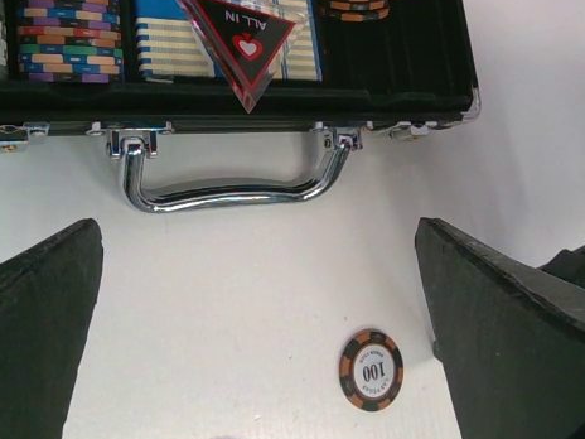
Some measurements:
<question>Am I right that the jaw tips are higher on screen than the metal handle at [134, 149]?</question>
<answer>No</answer>
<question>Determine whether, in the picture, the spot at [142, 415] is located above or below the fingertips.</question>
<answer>Below</answer>
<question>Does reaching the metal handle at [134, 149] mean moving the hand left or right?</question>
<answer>left</answer>
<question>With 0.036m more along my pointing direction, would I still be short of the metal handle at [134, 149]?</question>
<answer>Yes</answer>
